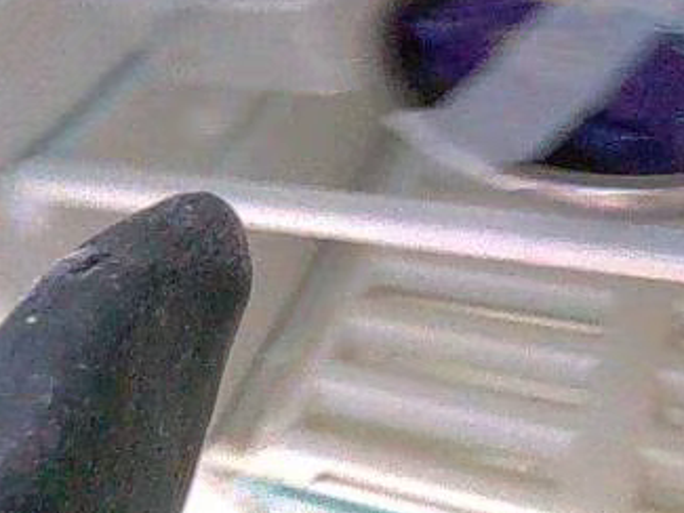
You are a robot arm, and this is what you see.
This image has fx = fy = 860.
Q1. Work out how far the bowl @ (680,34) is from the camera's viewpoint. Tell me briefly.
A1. Depth: 7.4 inches.

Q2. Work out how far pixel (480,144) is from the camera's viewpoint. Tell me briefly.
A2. Depth: 7.6 inches.

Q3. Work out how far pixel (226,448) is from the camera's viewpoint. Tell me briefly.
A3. Depth: 15.7 inches.

